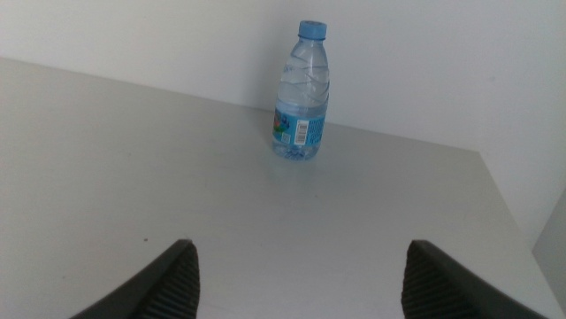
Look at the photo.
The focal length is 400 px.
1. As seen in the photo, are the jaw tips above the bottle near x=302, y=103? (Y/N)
N
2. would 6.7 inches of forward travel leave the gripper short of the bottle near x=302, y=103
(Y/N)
Y
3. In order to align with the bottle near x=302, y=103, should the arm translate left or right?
right
